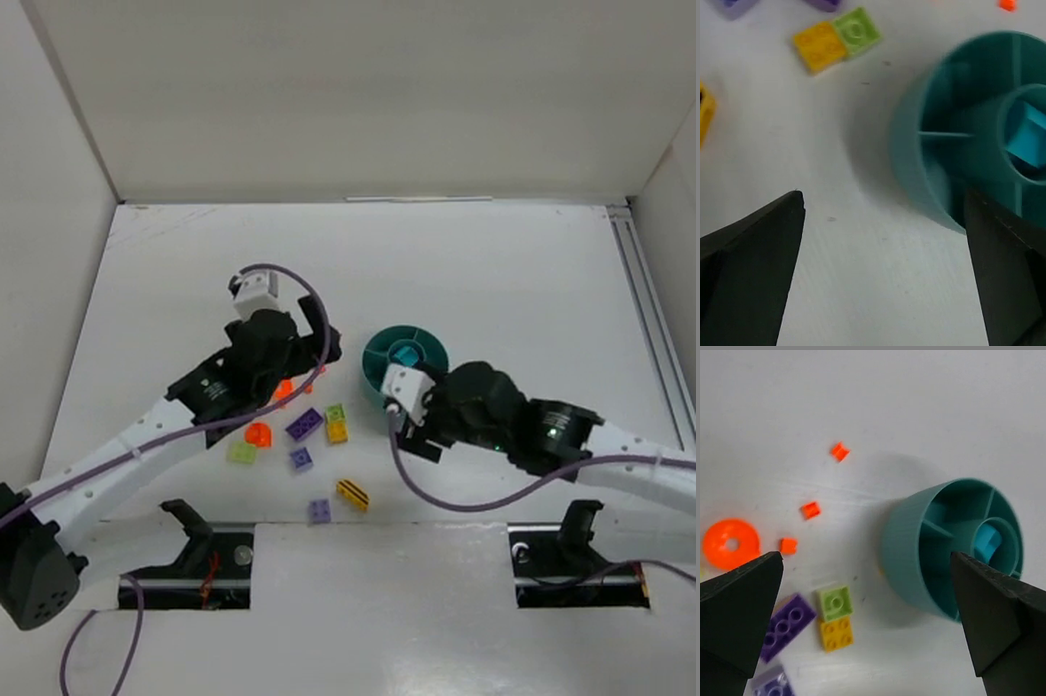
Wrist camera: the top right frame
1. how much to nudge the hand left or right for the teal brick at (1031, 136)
Right: 9.3cm.
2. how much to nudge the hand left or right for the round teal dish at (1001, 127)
Right: 6.8cm.
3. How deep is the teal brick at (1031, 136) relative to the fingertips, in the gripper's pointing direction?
7.1cm.
